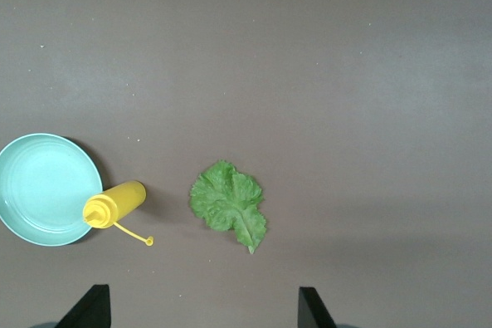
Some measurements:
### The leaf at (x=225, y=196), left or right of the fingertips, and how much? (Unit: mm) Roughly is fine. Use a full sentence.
The side offset from the fingertips to the leaf at (x=225, y=196) works out to 9 mm right.

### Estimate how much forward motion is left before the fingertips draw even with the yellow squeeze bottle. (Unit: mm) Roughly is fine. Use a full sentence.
The forward distance from the fingertips along the gripper's pointing direction to the yellow squeeze bottle is 256 mm.

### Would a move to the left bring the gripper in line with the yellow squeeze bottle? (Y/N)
Y

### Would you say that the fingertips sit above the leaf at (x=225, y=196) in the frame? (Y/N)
N.

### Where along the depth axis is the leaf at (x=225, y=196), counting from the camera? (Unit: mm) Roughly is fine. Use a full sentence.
In camera coordinates, the leaf at (x=225, y=196) has a depth of 553 mm.

